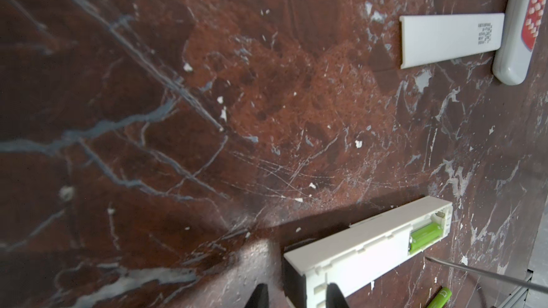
Distance from the fingertips to the white remote at (355, 252): 4 cm.
